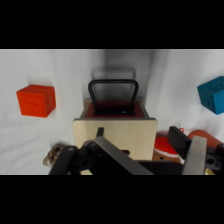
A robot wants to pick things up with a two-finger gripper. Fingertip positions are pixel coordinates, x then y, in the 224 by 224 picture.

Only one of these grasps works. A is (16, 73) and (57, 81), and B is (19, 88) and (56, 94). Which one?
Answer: B

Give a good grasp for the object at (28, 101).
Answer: [[25, 83], [55, 111]]

